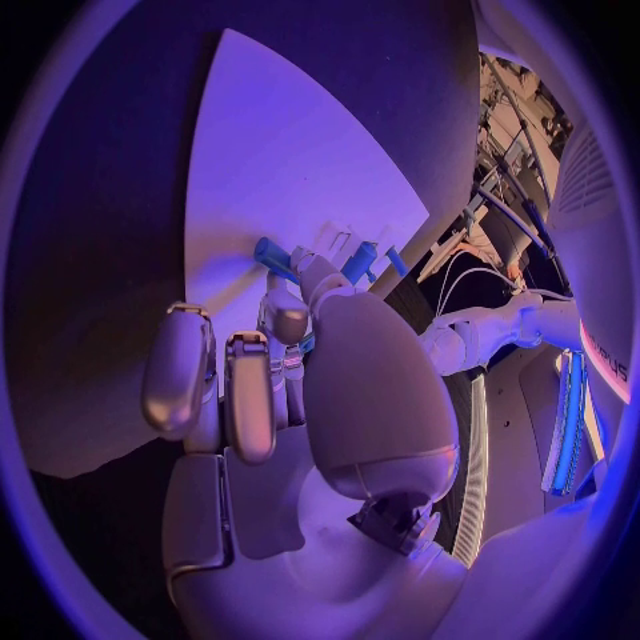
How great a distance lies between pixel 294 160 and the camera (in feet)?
0.280

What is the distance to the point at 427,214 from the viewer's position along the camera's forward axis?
28.6 cm

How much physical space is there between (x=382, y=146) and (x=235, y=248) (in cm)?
12.6

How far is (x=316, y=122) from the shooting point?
0.073 m

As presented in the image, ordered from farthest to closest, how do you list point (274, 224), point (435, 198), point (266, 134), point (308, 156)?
point (435, 198) > point (274, 224) > point (308, 156) > point (266, 134)

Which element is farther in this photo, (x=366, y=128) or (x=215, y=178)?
(x=366, y=128)

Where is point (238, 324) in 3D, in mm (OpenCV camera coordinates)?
(-80, 5, 176)

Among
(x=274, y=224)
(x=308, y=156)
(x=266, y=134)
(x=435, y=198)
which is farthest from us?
(x=435, y=198)

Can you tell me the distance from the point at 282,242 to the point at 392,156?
115 mm

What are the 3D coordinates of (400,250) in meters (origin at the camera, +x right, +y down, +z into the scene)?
(0.178, -0.116, 0.338)

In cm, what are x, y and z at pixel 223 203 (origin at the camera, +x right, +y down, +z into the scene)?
(-4.8, -4.9, 7.9)

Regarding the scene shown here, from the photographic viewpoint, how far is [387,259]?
0.320 meters

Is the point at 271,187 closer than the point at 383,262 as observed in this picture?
Yes

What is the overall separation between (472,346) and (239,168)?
1.501 ft

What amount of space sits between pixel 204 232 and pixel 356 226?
143 millimetres

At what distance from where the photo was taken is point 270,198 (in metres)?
0.095

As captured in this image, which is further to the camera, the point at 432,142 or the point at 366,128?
the point at 432,142

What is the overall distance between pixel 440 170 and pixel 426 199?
0.157 feet

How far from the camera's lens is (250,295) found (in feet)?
0.505

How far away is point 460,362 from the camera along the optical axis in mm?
305

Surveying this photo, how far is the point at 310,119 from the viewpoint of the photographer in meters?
0.071

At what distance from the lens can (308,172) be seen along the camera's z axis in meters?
0.097

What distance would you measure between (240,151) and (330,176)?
6.4 centimetres
